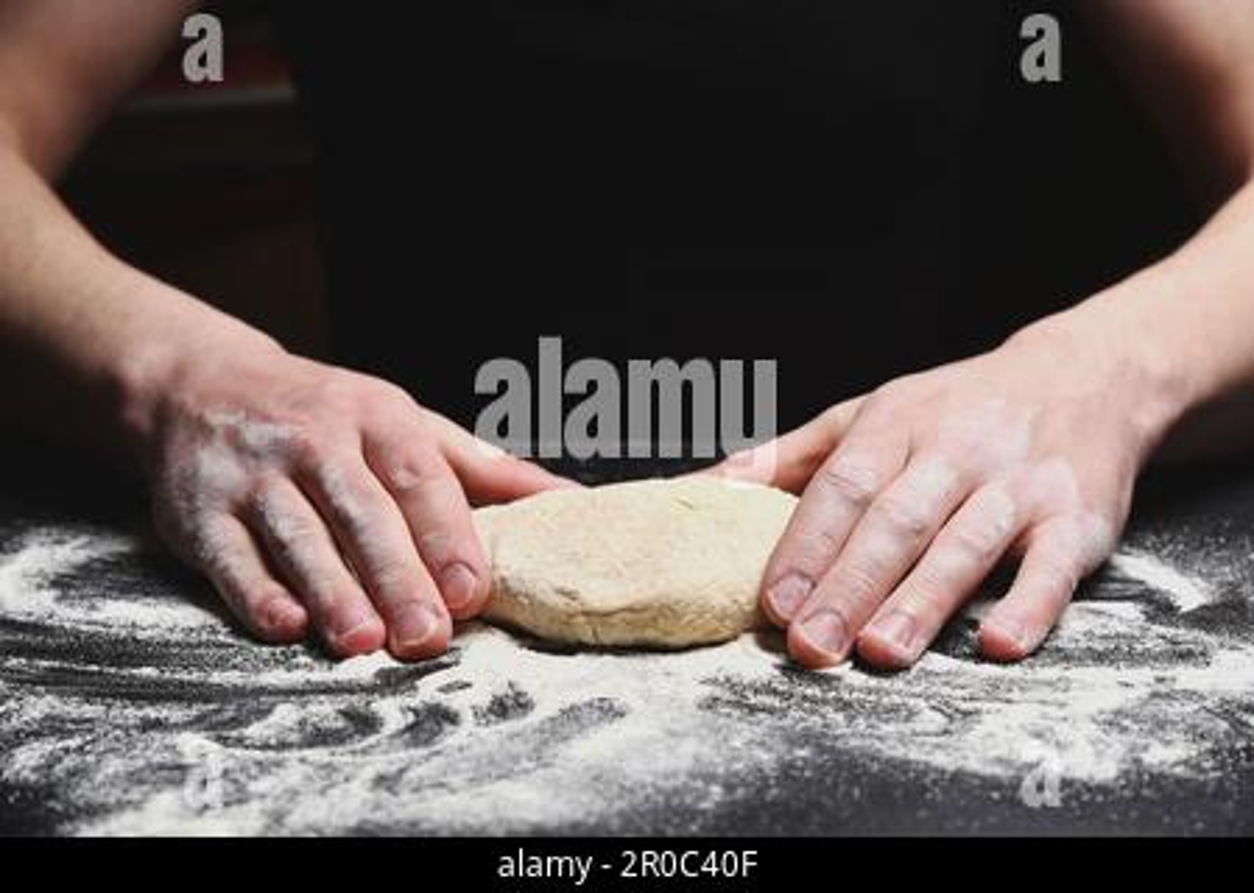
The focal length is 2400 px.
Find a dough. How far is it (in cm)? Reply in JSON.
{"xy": [632, 562], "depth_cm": 98.3}
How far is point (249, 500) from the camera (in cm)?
101.7
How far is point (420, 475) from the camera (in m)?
0.999
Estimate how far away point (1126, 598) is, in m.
1.017
